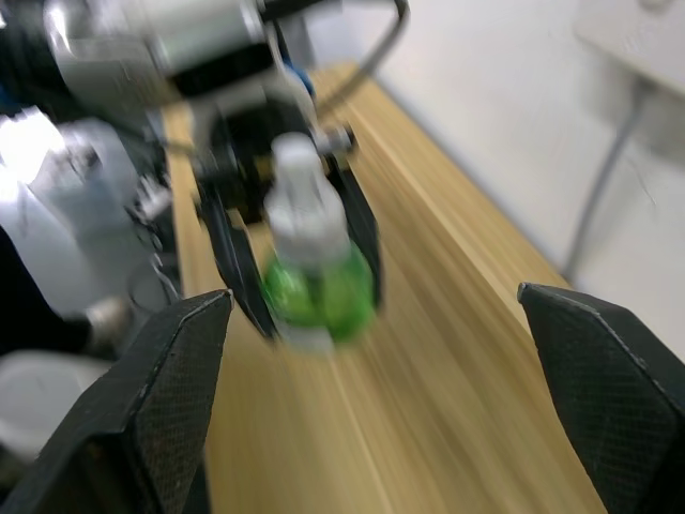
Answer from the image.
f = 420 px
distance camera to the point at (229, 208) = 187 mm
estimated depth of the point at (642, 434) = 63 mm
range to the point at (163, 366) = 66 mm
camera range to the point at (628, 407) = 65 mm
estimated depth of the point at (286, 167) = 139 mm
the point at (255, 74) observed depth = 163 mm
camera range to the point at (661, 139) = 231 mm
